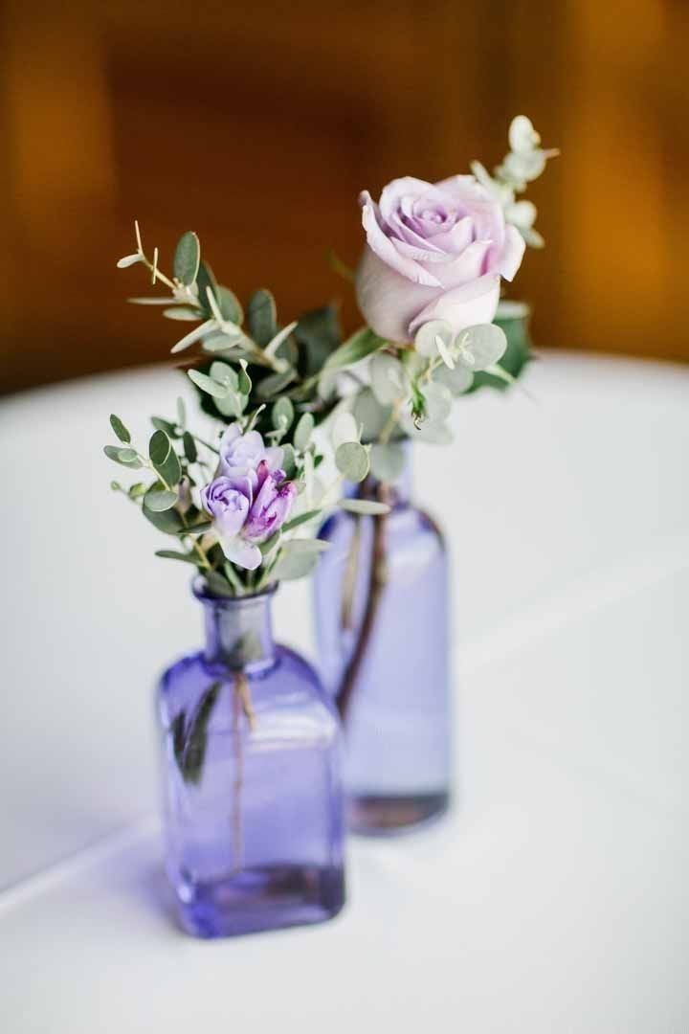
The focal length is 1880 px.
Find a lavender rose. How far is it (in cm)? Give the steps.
Position in the image: (433, 257)
Endpoints: (365, 314), (497, 203)
Size in pixels = √((497 − 365)² + (314 − 203)²) = 172 px
Real size ≈ 5.9 cm
Distance from the camera = focal length × real size / size in pixels = 1880 × 5.9 / 172 = 64.5 cm
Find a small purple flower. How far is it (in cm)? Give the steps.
Position in the image: (247, 496)
Endpoints: (246, 568), (249, 431)
Size in pixels = √((249 − 246)² + (568 − 431)²) = 137 px
Real size ≈ 4.6 cm
Distance from the camera = focal length × real size / size in pixels = 1880 × 4.6 / 137 = 63.1 cm
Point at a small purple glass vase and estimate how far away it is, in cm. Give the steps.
Position in the image: (388, 659)
Endpoints: (398, 829), (407, 444)
Size in pixels = √((407 − 398)² + (829 − 444)²) = 385 px
Real size ≈ 16.3 cm
Distance from the camera = focal length × real size / size in pixels = 1880 × 16.3 / 385 = 79.6 cm
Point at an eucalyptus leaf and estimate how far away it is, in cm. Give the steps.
Position in the image: (198, 736)
Endpoints: (187, 782), (213, 683)
Size in pixels = √((213 − 187)² + (782 − 683)²) = 102 px
Real size ≈ 3.9 cm
Distance from the camera = focal length × real size / size in pixels = 1880 × 3.9 / 102 = 71.9 cm
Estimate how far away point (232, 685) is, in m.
0.709
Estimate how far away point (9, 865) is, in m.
0.789
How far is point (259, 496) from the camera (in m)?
0.625
